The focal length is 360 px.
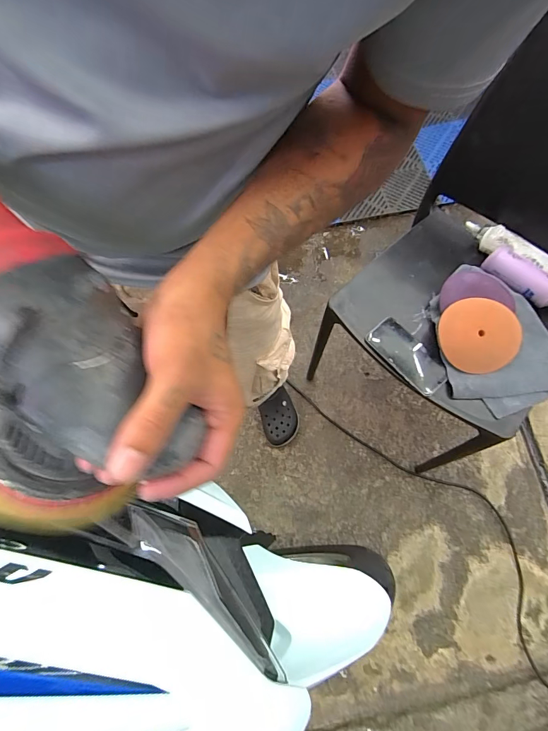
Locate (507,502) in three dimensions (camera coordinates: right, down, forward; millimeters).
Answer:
(652, 383, 1011)

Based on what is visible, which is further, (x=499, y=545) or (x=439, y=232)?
(x=499, y=545)

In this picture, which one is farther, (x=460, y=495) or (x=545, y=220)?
(x=460, y=495)

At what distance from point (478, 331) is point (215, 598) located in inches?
24.45

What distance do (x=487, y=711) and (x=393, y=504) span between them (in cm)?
47.3

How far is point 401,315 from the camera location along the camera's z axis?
74.7cm

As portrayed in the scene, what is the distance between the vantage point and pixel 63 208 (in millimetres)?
257

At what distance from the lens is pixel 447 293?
2.374ft

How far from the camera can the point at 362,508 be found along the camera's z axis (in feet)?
3.387

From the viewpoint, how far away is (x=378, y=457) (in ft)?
3.523

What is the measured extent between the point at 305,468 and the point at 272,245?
3.034 feet

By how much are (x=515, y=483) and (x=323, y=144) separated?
1.128 metres

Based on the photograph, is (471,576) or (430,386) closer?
(430,386)

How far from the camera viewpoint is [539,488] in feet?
3.363

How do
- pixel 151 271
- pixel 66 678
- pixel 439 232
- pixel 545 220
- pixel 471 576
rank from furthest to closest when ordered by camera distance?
pixel 471 576
pixel 439 232
pixel 545 220
pixel 151 271
pixel 66 678

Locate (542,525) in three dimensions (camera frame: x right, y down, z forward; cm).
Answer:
(73.4, 43.7, 99.1)

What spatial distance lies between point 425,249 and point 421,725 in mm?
1102

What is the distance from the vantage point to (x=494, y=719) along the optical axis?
830 millimetres

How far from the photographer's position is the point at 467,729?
83.0 centimetres

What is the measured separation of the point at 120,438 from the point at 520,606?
1186 mm

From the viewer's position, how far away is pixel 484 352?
660 millimetres

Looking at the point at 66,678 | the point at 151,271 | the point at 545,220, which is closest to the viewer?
the point at 66,678

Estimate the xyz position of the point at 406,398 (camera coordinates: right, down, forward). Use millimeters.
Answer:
(416, 104, 1136)
